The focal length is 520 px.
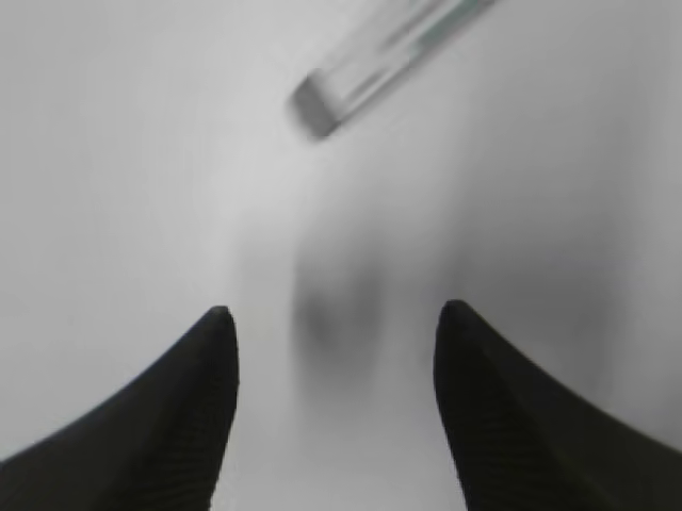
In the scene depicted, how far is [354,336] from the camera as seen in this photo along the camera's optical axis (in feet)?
0.54

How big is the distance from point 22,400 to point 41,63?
110 millimetres

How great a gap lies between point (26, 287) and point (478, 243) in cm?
14.4

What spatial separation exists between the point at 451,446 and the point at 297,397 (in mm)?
71

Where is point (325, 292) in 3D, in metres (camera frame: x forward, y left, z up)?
(0.164, 0.006, -0.018)

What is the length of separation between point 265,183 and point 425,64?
58mm

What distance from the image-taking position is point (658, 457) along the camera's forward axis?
65 millimetres

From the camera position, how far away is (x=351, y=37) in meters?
0.15

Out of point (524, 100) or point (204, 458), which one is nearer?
point (204, 458)

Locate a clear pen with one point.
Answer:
[373, 59]

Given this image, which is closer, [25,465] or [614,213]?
[25,465]

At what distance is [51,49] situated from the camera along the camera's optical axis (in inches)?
6.11

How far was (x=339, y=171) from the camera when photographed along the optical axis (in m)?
0.16

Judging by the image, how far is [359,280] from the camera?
6.39 inches

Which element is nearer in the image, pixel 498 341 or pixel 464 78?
pixel 498 341

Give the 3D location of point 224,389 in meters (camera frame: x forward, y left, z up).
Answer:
(0.108, 0.024, -0.031)

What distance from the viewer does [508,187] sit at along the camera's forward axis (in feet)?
0.51

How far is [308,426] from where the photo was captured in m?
0.17
